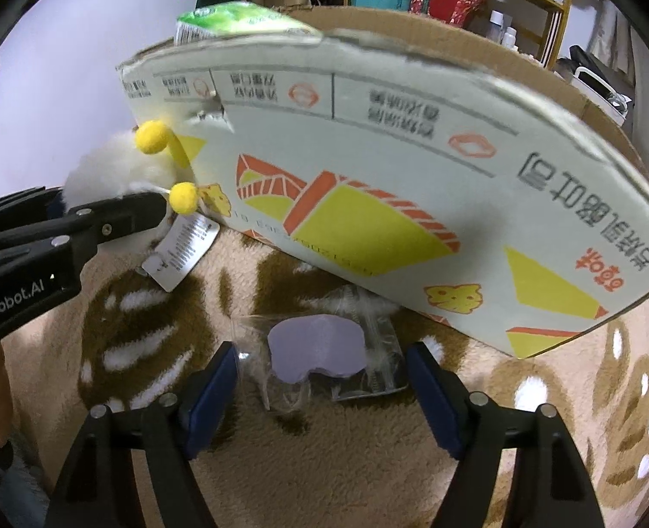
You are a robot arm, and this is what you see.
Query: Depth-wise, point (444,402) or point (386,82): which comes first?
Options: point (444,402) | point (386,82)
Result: point (386,82)
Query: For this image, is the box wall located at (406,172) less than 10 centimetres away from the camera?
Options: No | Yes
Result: Yes
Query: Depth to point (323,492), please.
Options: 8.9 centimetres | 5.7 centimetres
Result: 8.9 centimetres
